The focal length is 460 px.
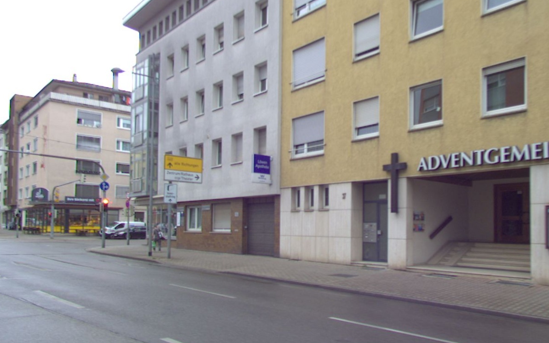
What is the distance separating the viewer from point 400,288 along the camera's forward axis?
11.6 m

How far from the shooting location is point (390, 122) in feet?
51.0

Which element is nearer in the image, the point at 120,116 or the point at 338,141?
the point at 338,141

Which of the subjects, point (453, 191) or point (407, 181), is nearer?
point (407, 181)

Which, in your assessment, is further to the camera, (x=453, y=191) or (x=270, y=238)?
(x=270, y=238)

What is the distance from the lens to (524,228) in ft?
64.5

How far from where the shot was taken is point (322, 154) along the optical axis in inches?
717

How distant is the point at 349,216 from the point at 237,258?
21.2ft

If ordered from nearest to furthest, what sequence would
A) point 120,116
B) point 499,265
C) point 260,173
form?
point 499,265 → point 260,173 → point 120,116

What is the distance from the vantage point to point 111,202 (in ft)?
186

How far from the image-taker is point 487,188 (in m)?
17.3

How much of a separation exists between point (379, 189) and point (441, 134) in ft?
11.1

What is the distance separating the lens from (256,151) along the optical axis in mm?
21705

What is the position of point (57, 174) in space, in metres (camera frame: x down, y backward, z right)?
(0.43, -53.60, -24.57)

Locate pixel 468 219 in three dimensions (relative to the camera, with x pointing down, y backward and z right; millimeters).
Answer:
(1823, -17646, 7653)

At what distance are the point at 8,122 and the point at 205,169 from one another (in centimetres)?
5795

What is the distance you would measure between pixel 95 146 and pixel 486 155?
51.9 meters

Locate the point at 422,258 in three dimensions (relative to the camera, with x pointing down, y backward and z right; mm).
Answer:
(2917, -15426, 5108)

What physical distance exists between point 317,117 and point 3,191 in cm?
7280

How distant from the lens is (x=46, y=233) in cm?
5378

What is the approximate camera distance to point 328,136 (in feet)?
58.8

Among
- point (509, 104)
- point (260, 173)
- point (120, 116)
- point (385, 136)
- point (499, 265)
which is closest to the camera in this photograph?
point (509, 104)

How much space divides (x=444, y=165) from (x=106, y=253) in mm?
20002
